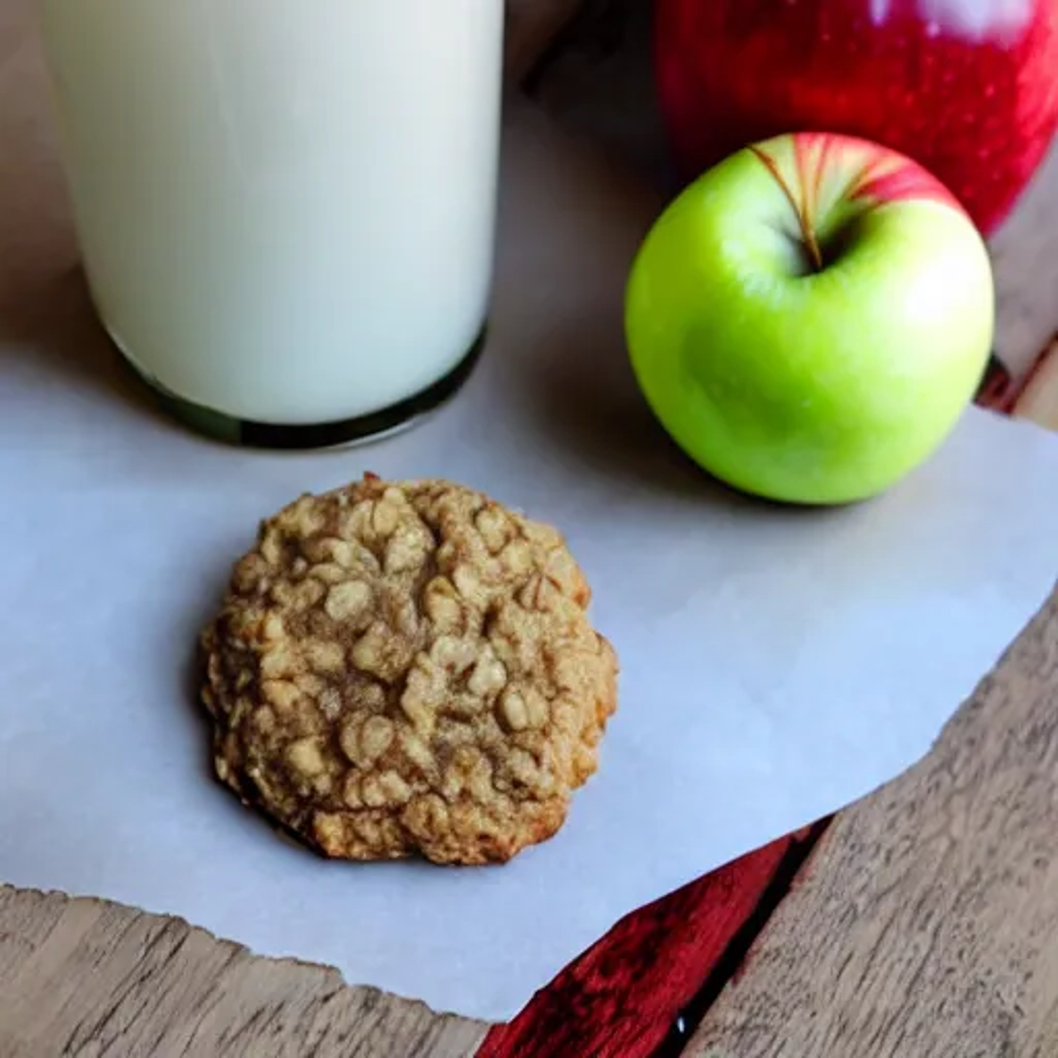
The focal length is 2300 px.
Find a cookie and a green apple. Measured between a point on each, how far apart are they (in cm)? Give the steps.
Cookie: pixel (410, 674), depth ≈ 40.7 cm
Green apple: pixel (813, 319), depth ≈ 42.9 cm
Gap across the image ≈ 9.8 cm
Depth gap = 42.9 − 40.7 = 2.2 cm
Straight-line distance = √(gap across the image² + depth gap²) = √(9.8² + 2.2²) = 10.0 cm
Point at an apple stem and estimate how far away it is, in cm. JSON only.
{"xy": [796, 209], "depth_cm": 44.6}
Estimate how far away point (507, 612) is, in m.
0.416
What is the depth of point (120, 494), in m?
0.454
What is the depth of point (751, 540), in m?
0.457
